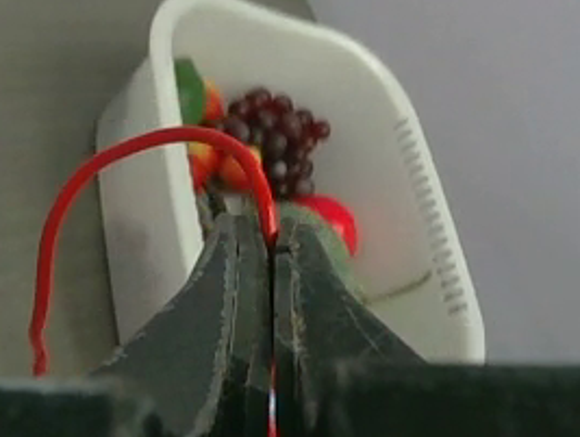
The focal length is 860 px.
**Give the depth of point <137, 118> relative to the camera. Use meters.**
Roughly 0.624 m from the viewpoint.

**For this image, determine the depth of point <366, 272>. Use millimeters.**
It's roughly 770 mm from the lens.

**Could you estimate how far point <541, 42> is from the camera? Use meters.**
Close to 0.893 m.

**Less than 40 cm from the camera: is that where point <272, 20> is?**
no

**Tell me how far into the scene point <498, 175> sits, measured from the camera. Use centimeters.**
95.0 cm from the camera.

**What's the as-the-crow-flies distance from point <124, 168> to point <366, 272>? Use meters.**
About 0.247 m apart.

